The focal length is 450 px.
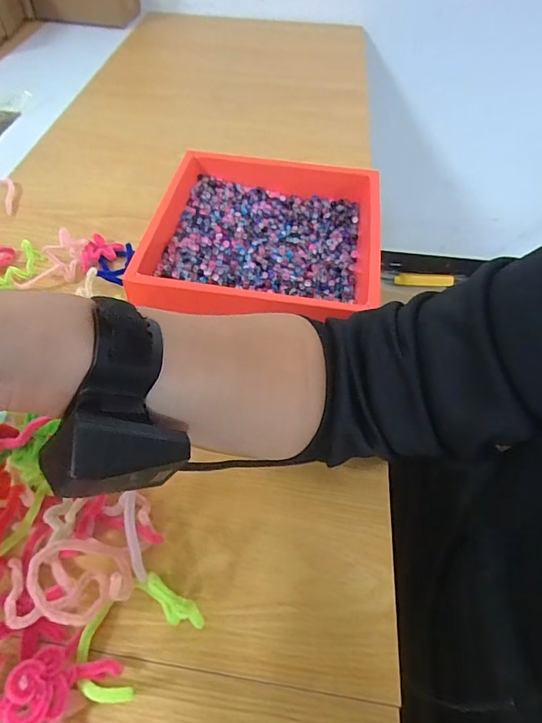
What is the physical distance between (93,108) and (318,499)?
699mm

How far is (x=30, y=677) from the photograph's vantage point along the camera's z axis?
257mm

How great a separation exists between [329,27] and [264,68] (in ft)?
0.79

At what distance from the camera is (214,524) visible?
336 mm

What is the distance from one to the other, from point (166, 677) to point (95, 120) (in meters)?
0.72

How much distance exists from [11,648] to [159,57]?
3.072 feet

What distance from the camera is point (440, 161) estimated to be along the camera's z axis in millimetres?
1286

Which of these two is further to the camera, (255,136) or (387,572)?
(255,136)

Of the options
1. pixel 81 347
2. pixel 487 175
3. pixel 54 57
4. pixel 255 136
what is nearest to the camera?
pixel 81 347

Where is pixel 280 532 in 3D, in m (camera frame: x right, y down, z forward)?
(0.007, 0.125, 0.337)

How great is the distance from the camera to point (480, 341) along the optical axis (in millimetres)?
245

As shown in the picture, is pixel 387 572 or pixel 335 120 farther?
pixel 335 120

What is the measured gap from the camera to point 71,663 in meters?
0.27

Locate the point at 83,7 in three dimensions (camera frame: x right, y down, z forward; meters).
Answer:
(-0.434, -0.821, 0.970)

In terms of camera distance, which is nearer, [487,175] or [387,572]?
[387,572]

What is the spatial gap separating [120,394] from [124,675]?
0.611ft

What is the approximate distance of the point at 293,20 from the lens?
41.25 inches

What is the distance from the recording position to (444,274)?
1.68 metres

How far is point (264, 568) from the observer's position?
12.69 inches

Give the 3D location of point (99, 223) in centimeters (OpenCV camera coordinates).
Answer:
(-21.1, -17.0, 53.0)

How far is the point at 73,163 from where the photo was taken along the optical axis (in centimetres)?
61.2

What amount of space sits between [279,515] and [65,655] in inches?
6.28

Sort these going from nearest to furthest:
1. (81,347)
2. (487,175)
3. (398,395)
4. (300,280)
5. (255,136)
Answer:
(81,347) < (398,395) < (300,280) < (255,136) < (487,175)
